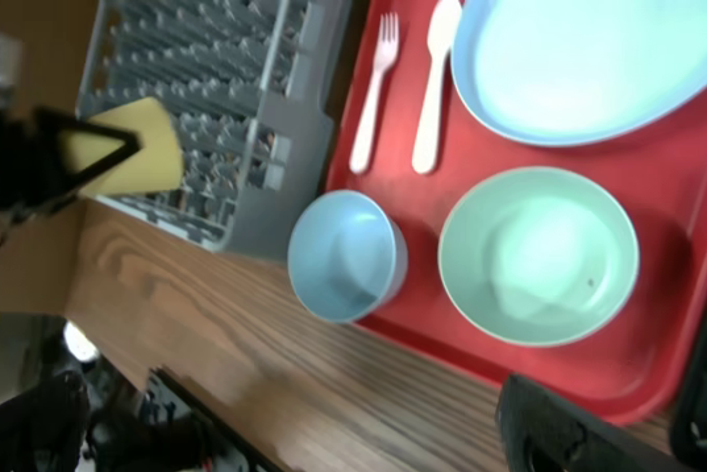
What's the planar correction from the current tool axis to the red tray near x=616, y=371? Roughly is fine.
21cm to the right, 13cm down.
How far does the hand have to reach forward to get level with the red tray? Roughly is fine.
15cm.
